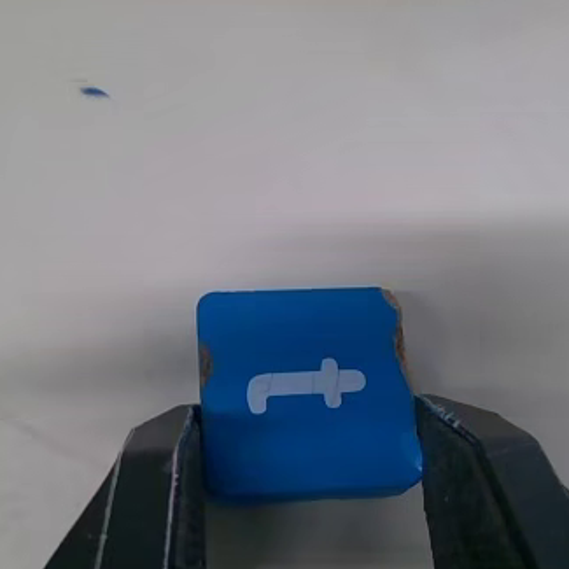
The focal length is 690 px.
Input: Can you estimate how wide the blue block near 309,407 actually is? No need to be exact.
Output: About 3 cm across.
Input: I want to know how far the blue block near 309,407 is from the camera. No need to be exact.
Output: I'd estimate 10 cm.
